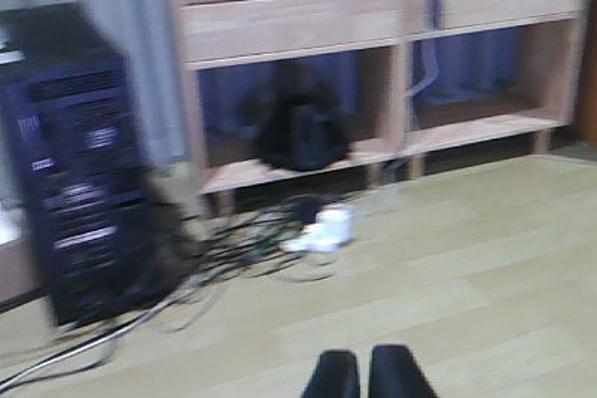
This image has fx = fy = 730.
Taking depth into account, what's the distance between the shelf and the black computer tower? 0.63 m
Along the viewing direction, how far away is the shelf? 1.75 m
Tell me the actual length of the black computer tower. 0.75 m
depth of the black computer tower 1.43 m
